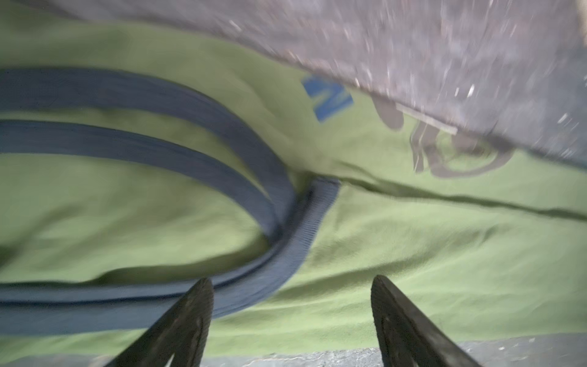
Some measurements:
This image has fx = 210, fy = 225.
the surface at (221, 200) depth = 12.5 centimetres
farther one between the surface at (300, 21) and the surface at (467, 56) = the surface at (467, 56)
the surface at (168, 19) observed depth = 11.4 centimetres
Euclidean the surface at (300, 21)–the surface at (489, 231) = 24.8 centimetres
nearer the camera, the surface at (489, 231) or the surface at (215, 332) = the surface at (215, 332)
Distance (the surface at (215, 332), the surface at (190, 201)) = 8.7 centimetres
